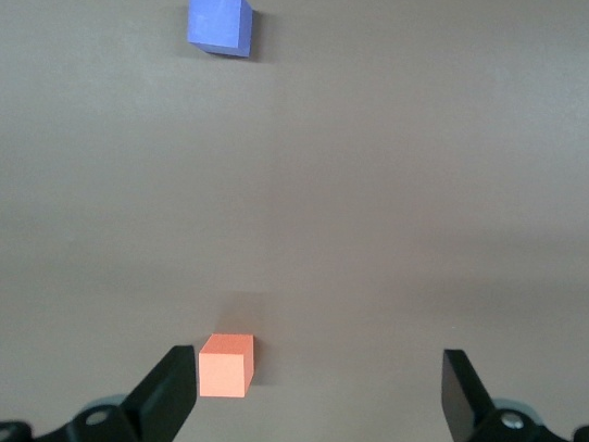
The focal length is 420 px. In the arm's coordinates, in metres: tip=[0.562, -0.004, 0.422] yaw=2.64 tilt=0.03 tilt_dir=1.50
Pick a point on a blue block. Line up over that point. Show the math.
Blue block: pixel (221, 16)
Spot straight below the gripper: (336, 204)
Error right in the image ~ -0.128 m
Error up in the image ~ 0.230 m
Image right, in the arm's axes = (cos(yaw), sin(yaw)) = (cos(2.64), sin(2.64)) = (-0.877, 0.481)
Image up, in the arm's axes = (-sin(yaw), cos(yaw)) = (-0.481, -0.877)
Move = error right * image right + error up * image up = -0.128 * (-0.877, 0.481) + 0.230 * (-0.481, -0.877) = (0.002, -0.263) m
Goal = tip + move = (0.562, -0.004) + (0.002, -0.263) = (0.564, -0.267) m
Length of the move = sqrt(0.002**2 + (-0.263)**2) = 0.263 m
Lined up to begin with (within 0.02 m)? 0.263 >= 0.02, so no
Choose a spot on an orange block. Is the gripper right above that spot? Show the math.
Orange block: pixel (225, 356)
Spot straight below the gripper: (336, 204)
Error right in the image ~ -0.150 m
Error up in the image ~ -0.195 m
Image right, in the arm's axes = (cos(yaw), sin(yaw)) = (cos(2.64), sin(2.64)) = (-0.877, 0.481)
Image up, in the arm's axes = (-sin(yaw), cos(yaw)) = (-0.481, -0.877)
Move = error right * image right + error up * image up = -0.150 * (-0.877, 0.481) + (-0.195) * (-0.481, -0.877) = (0.225, 0.099) m
Goal = tip + move = (0.562, -0.004) + (0.225, 0.099) = (0.787, 0.095) m
Length of the move = sqrt(0.225**2 + 0.099**2) = 0.246 m
Lined up (within 0.02 m)? 0.246 >= 0.02, so no
